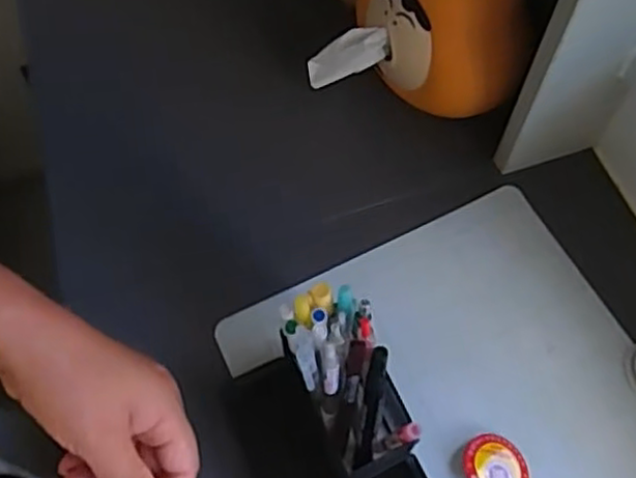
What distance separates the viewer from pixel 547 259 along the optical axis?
601 millimetres

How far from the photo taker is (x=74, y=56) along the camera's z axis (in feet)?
3.831

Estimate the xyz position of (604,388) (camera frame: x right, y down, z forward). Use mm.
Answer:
(222, 113, 569)

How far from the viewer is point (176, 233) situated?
2.098 ft

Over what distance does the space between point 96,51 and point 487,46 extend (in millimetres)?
801

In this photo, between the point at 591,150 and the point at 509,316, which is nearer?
the point at 509,316

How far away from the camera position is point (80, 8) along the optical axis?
1.093 meters

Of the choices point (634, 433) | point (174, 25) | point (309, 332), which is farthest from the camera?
point (174, 25)

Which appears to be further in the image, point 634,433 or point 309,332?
point 634,433

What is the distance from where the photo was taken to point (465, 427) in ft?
1.842

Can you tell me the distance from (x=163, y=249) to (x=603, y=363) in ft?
1.242

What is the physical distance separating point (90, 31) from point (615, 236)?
88.3 centimetres

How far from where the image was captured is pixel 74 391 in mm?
359

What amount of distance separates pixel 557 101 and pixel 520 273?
147 mm

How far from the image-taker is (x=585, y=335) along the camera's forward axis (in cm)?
58.1

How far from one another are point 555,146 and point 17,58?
92.6 centimetres

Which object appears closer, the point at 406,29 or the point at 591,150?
the point at 406,29

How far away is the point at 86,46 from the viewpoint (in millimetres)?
1167

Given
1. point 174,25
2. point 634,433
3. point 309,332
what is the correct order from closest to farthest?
1. point 309,332
2. point 634,433
3. point 174,25

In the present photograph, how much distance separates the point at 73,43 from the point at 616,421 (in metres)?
0.989

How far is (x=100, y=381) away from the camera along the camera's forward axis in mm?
363

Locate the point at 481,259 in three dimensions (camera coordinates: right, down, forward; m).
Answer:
(0.139, 0.016, 0.606)

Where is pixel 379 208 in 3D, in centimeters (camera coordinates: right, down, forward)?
(5.5, -2.9, 63.2)
